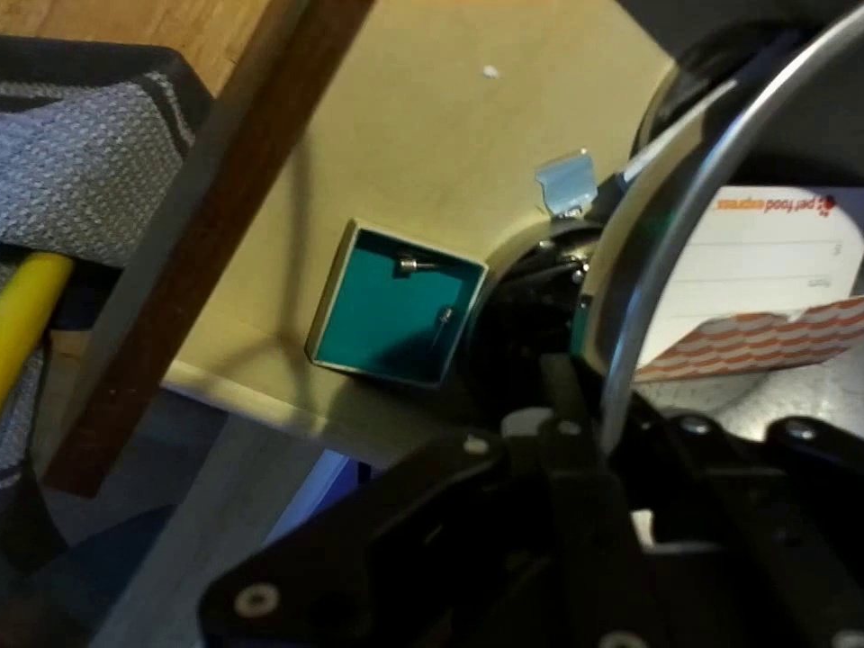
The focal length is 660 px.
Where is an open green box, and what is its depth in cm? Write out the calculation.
Pixel: (395, 310)
Opposite edges: (376, 378), (419, 244)
Apparent span = √((419 - 376)² + (378 - 244)²) = 141 px
Actual span ≈ 7.4 cm
Distance from the camera = focal length × actual span / apparent span = 660 × 7.4 / 141 = 34.6 cm
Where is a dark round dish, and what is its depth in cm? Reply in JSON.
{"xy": [526, 314], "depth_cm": 35.0}
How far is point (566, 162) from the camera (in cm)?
34.4
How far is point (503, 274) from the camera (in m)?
0.337
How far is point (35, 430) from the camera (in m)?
1.408
